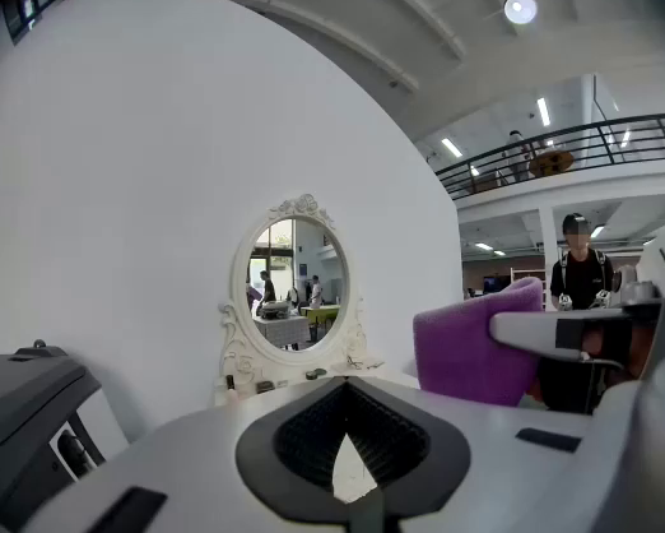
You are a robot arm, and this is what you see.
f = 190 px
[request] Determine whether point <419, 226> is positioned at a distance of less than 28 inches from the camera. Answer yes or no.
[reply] No.
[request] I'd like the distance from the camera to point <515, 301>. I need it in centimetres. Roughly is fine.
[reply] About 12 centimetres.
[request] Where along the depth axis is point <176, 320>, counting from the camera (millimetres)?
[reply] About 504 millimetres.
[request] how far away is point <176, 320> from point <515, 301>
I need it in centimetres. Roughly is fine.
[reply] About 76 centimetres.
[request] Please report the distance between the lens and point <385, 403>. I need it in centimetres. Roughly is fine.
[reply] About 7 centimetres.
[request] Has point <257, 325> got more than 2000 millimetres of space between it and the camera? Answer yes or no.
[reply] No.
